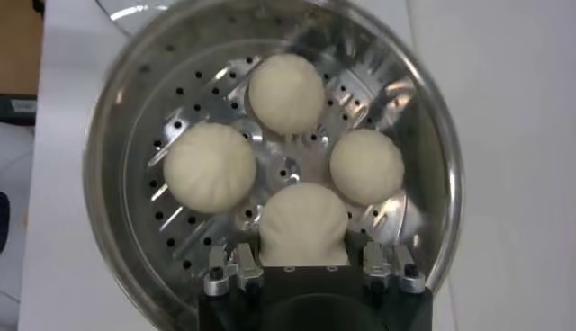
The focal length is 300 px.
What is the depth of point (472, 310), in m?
0.467
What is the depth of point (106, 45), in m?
0.408
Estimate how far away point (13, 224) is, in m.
0.743
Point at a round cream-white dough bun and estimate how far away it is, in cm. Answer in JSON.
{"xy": [211, 158], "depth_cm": 22.8}
